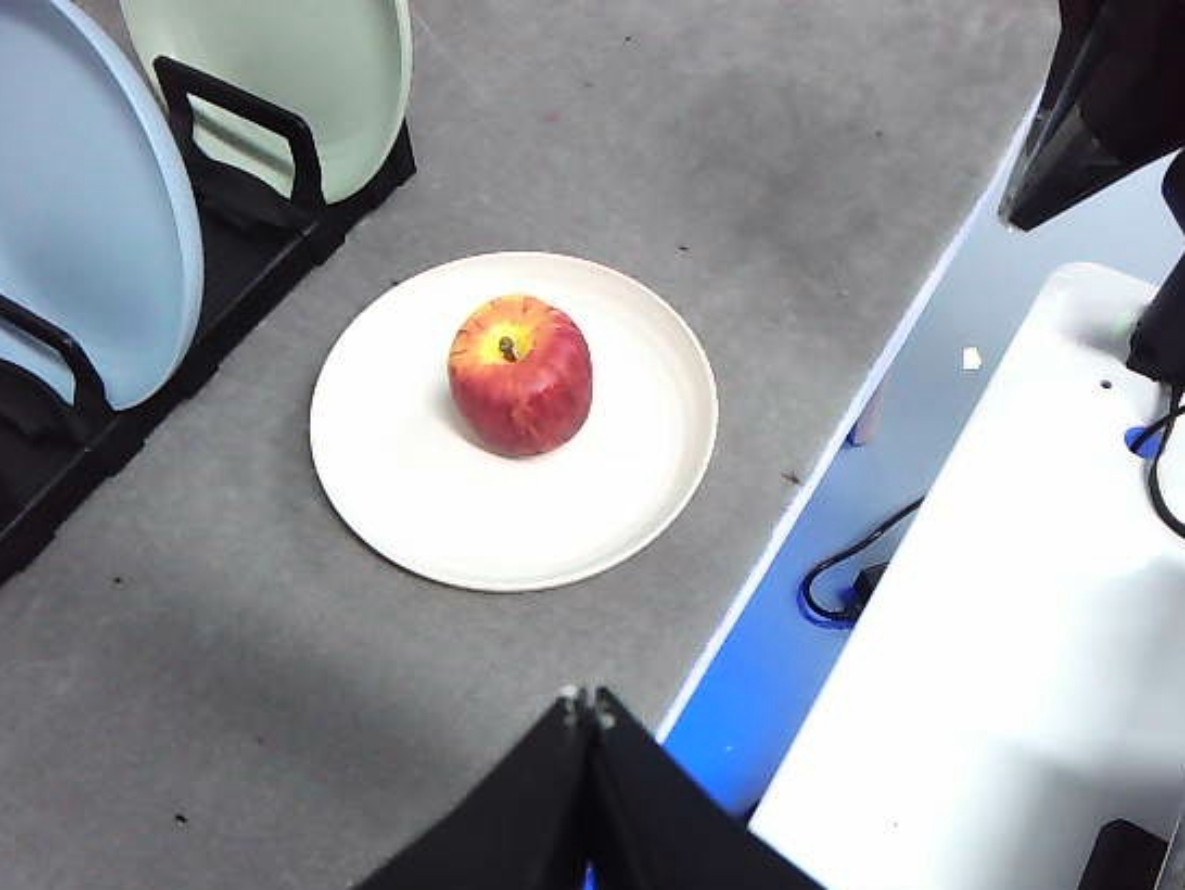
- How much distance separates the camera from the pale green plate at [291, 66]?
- 54.0 cm
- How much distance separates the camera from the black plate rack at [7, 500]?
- 46.5 cm
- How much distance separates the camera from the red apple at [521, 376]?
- 45.6 cm
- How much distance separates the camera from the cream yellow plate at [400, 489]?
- 49.2 cm
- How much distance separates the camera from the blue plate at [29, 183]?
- 47.4 cm
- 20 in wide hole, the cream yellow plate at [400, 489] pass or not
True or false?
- true
